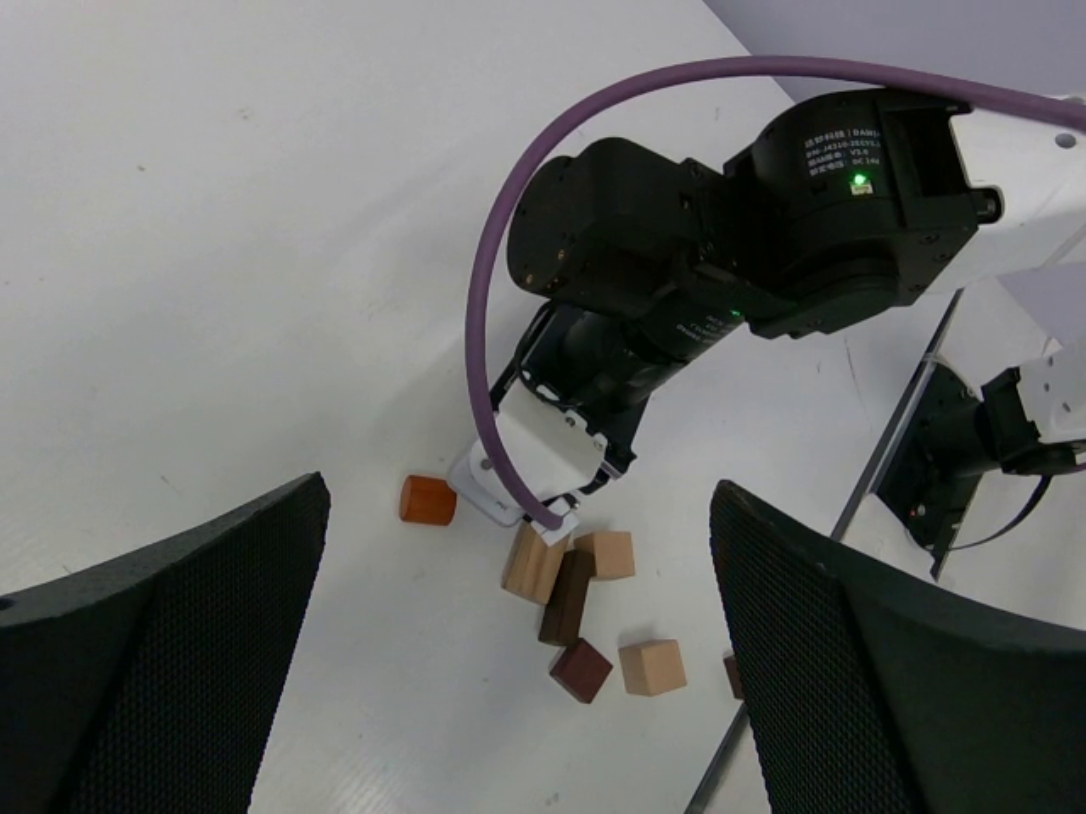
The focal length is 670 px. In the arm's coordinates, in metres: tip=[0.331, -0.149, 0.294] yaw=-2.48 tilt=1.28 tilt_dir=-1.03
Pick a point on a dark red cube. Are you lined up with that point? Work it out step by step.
Dark red cube: pixel (582, 670)
Spot straight below the gripper: (349, 601)
Error right in the picture ~ 0.150 m
Error up in the picture ~ -0.037 m
Picture right, in the arm's axes = (cos(yaw), sin(yaw)) = (cos(-2.48), sin(-2.48)) = (-0.789, -0.614)
Picture up, in the arm's axes = (-sin(yaw), cos(yaw)) = (0.614, -0.789)
Move = error right * picture right + error up * picture up = 0.150 * (-0.789, -0.614) + (-0.037) * (0.614, -0.789) = (-0.141, -0.063) m
Goal = tip + move = (0.331, -0.149) + (-0.141, -0.063) = (0.190, -0.212) m
Distance to move = sqrt((-0.141)**2 + (-0.063)**2) = 0.154 m
Lined up (within 0.02 m)? 0.154 >= 0.02, so no
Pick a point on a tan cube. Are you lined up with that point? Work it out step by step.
Tan cube: pixel (654, 670)
Spot straight below the gripper: (349, 601)
Error right in the picture ~ 0.195 m
Error up in the picture ~ -0.036 m
Picture right, in the arm's axes = (cos(yaw), sin(yaw)) = (cos(-2.48), sin(-2.48)) = (-0.789, -0.614)
Picture up, in the arm's axes = (-sin(yaw), cos(yaw)) = (0.614, -0.789)
Move = error right * picture right + error up * picture up = 0.195 * (-0.789, -0.614) + (-0.036) * (0.614, -0.789) = (-0.176, -0.091) m
Goal = tip + move = (0.331, -0.149) + (-0.176, -0.091) = (0.155, -0.240) m
Distance to move = sqrt((-0.176)**2 + (-0.091)**2) = 0.198 m
Lined up (within 0.02 m)? 0.198 >= 0.02, so no
